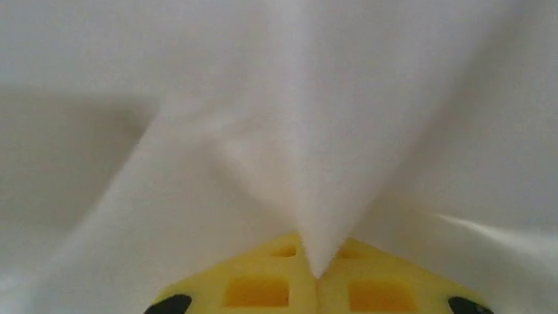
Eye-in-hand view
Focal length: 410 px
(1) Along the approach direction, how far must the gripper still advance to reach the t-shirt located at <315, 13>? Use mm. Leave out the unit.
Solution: 44
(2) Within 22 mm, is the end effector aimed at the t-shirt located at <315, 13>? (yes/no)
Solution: No
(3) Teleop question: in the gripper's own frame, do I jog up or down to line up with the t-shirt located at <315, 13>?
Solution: up
